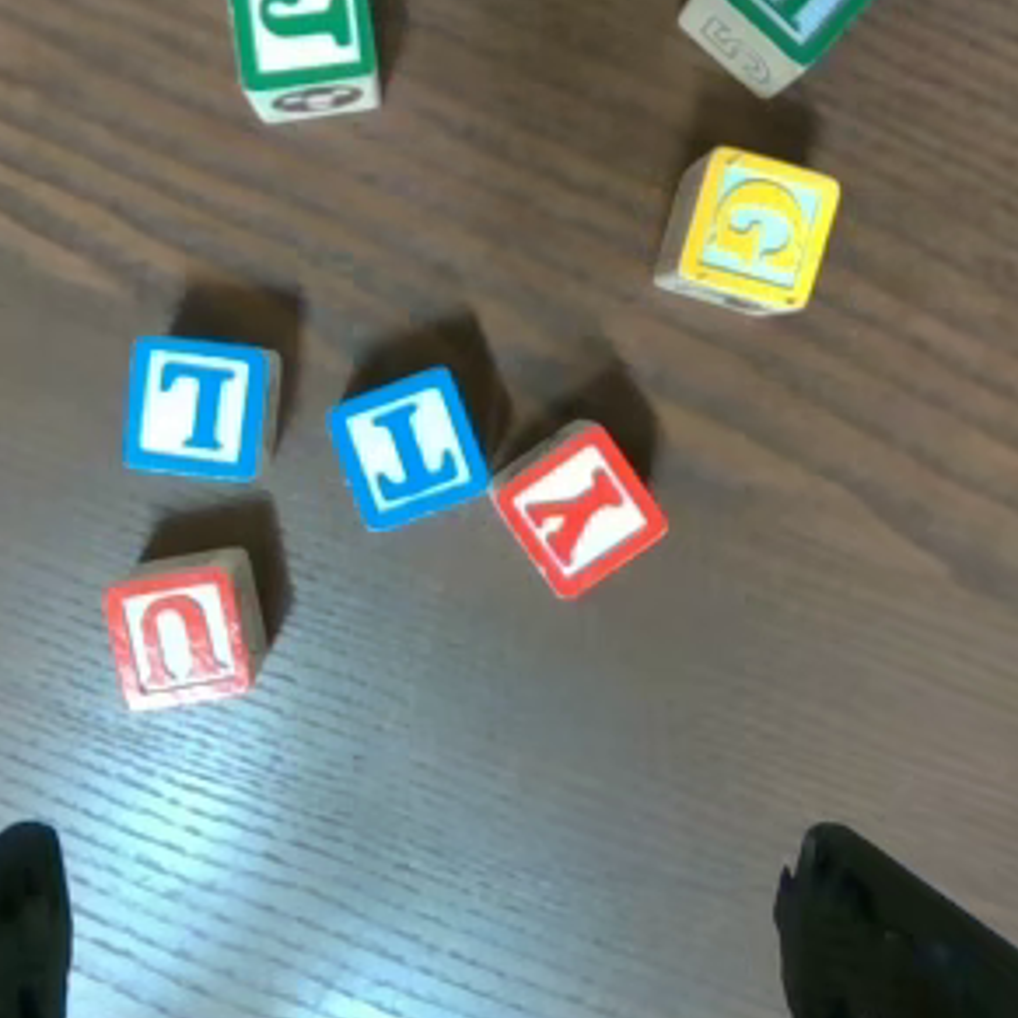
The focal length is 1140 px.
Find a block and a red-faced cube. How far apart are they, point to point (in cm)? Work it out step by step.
Block: at (306, 33), depth ≈ 24.8 cm
Red-faced cube: at (585, 519), depth ≈ 25.8 cm
Offset in the image plane ≈ 12.3 cm
Depth offset = 25.8 - 24.8 = 1.0 cm
Straight-line distance = √(offset in the image plane² + depth offset²) = √(12.3² + 1.0²) = 12.3 cm
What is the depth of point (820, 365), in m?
0.284
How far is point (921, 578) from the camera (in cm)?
29.0
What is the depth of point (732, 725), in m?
0.294
